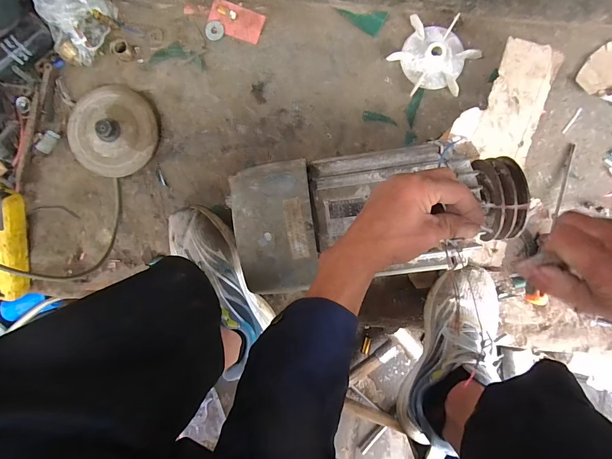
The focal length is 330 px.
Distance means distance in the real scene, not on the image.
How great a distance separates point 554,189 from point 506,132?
0.388ft

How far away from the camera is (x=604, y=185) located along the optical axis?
20.69 inches

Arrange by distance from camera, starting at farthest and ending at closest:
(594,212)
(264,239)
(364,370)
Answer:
(364,370)
(594,212)
(264,239)

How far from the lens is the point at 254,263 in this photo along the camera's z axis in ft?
1.266

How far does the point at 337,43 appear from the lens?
0.552 meters

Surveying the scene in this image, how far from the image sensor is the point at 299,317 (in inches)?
11.67

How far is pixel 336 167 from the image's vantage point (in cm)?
40.7

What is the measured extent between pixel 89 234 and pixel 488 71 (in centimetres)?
71.7

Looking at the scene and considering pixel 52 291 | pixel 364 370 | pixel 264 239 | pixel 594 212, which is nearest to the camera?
pixel 264 239

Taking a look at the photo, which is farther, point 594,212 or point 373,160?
point 594,212

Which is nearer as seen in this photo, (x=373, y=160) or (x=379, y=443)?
(x=373, y=160)

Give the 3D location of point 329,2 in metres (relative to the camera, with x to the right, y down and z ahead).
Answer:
(0.039, -0.368, 0.539)

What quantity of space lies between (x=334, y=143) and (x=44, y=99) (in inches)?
19.52

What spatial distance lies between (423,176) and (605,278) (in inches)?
6.03

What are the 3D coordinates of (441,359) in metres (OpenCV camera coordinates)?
(0.186, 0.179, 0.457)

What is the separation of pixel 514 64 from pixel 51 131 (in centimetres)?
74.5

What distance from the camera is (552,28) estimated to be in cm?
53.6

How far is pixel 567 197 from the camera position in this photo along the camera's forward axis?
1.723 ft

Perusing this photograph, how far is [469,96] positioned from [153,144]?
20.61 inches

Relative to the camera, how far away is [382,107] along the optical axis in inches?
21.44

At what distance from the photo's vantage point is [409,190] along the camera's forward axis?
11.82 inches

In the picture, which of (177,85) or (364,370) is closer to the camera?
(177,85)

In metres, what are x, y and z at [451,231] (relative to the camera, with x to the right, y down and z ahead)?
(0.141, 0.002, 0.321)
